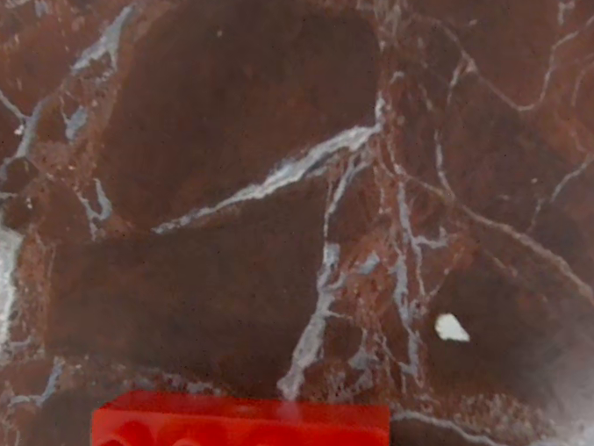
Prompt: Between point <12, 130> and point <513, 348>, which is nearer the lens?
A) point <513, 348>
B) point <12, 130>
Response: A) point <513, 348>

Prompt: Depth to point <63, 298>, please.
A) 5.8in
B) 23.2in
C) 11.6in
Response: A) 5.8in

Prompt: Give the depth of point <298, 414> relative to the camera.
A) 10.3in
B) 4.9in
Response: B) 4.9in

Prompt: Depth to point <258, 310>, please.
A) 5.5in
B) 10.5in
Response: A) 5.5in

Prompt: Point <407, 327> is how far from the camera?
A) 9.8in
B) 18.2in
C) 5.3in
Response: C) 5.3in

